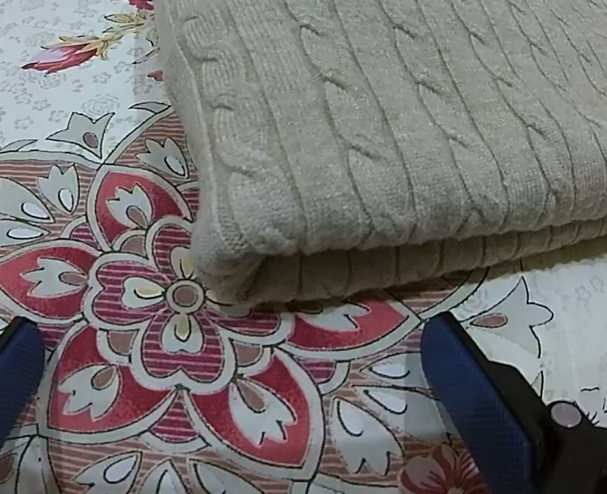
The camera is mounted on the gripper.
Along the viewing direction, how far away is the spot at [174, 181]? Tell me briefly. Depth: 13.7 centimeters.
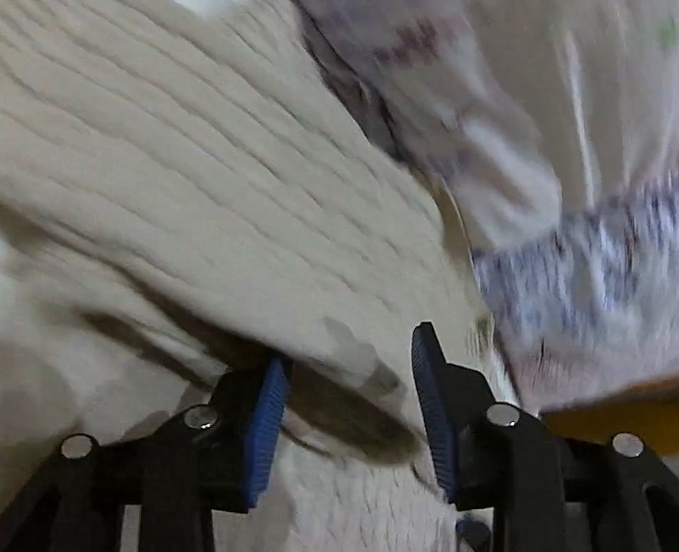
Along the viewing direction, how far away is the spot at [587, 413]? Tell me briefly. Depth: 165.4 centimeters.
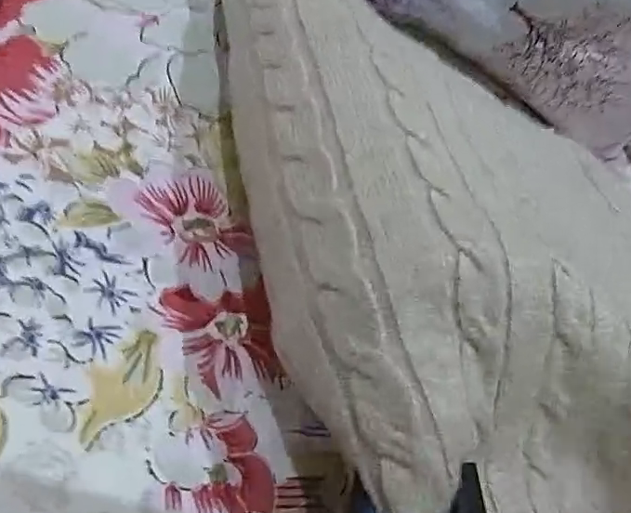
Along the viewing direction, how far away is the spot at [469, 374]? Tell me briefly. Depth: 12.3 centimeters.
